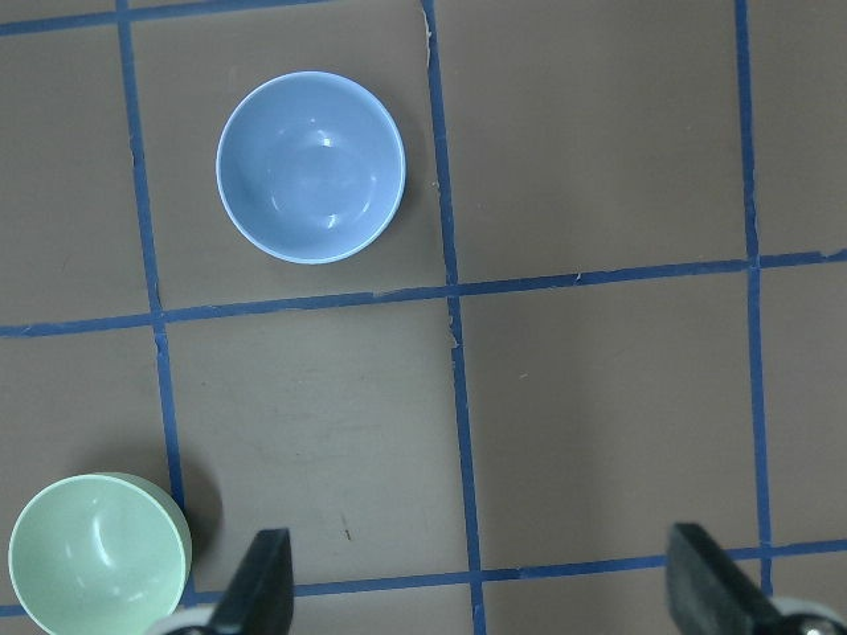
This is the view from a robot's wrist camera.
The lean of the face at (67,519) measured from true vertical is 34°.
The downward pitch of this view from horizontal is 86°.
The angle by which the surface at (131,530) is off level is 3°.
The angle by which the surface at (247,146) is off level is 59°.
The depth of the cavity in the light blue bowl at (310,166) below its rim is 4.5 cm.
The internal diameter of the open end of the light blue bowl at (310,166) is 12.6 cm.
